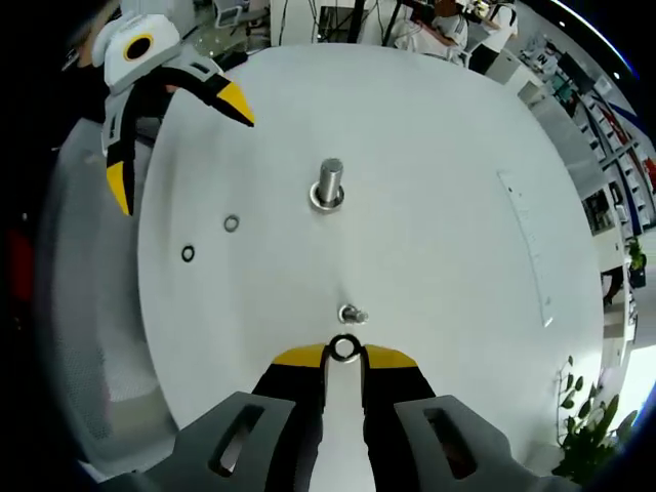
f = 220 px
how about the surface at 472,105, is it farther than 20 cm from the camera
Yes
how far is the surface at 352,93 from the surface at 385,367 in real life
37.3 cm or so.
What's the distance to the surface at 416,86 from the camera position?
Looks like 32.8 cm.
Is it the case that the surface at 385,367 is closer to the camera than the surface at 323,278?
Yes
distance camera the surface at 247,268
Looks like 20.5 cm.
